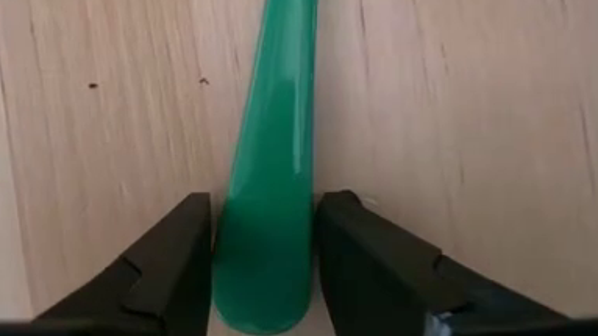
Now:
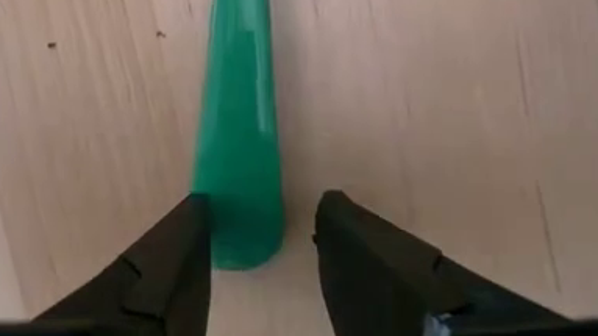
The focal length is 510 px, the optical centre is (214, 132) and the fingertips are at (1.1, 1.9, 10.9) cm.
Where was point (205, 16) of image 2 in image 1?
[249, 61]
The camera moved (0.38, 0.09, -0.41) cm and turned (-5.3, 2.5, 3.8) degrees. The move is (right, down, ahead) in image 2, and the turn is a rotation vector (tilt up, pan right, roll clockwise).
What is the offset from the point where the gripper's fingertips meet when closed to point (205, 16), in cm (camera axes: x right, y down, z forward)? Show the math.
Same point in image 1: (249, 61)
Lens distortion: small
Without the rotation = (249, 61) rotated by (5.3, -2.5, -3.8) degrees = (221, 11)
Parallax in x = 221 - 205 = 16 px
Pixels from centre = 221 - 214 = 7 px
Depth = (focal length · move right - pixels from centre · move ahead) / parallax = (510 · 0.38 - 7 · (-0.41)) / 16 = (193.8 - (-2.87)) / 16 = 196.67 / 16 = 12.3 cm
Right of the camera = (x - centre x) · depth / focal length = (205 - 214) · 12.3 / 510 = -0.2 cm
Down from the camera = (y - centre y) · depth / focal length = (16 - 132) · 12.3 / 510 = -2.8 cm
From the fingertips = (right, down, depth) - fingertips = (-0.2, -2.8, 12.3) - (1.1, 1.9, 10.9) = (-1.3, -4.7, 1.4) cm
Between the fingers? no
